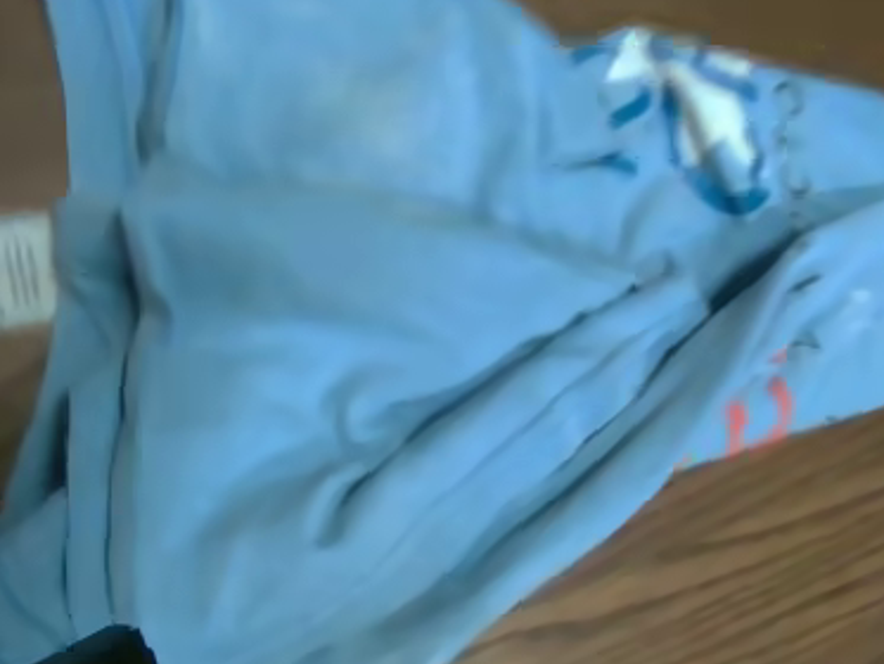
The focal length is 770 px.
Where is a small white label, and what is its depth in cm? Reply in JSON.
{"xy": [8, 271], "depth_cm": 19.1}
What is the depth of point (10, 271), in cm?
19.1
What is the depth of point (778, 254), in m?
0.298
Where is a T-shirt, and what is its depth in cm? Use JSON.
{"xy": [354, 397], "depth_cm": 19.7}
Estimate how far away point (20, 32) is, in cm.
19.7
